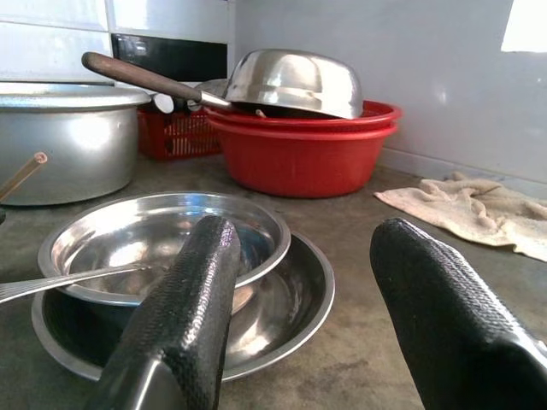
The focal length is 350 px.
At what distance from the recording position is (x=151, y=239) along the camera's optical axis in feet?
0.896

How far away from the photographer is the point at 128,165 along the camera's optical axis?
1.469 ft

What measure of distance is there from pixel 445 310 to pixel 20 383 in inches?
8.55

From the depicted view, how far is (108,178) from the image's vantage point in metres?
0.422

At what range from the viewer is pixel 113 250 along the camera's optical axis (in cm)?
25.4

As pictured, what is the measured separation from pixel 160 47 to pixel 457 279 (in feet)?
2.773

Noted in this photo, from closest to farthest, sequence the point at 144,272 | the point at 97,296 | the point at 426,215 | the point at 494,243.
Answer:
the point at 97,296 → the point at 144,272 → the point at 494,243 → the point at 426,215

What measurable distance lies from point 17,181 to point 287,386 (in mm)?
197

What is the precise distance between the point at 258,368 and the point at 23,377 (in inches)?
5.11

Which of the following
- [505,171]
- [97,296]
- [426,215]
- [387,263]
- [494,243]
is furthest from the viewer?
[505,171]

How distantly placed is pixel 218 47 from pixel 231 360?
826 millimetres

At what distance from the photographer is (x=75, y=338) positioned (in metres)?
0.180

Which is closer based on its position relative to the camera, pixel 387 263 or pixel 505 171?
pixel 387 263

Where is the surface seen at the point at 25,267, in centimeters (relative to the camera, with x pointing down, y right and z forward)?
(5.4, -20.1, 28.0)

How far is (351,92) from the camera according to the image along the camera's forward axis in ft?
1.452

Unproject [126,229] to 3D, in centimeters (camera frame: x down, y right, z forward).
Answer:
(2.2, -11.4, 26.7)

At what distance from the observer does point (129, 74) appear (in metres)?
0.310

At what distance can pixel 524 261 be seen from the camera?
0.329 m

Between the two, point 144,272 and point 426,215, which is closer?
point 144,272

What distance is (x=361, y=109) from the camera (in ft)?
1.475

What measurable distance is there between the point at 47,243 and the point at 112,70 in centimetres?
16.1

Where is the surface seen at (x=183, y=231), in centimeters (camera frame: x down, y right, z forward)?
(2.4, -7.4, 28.4)
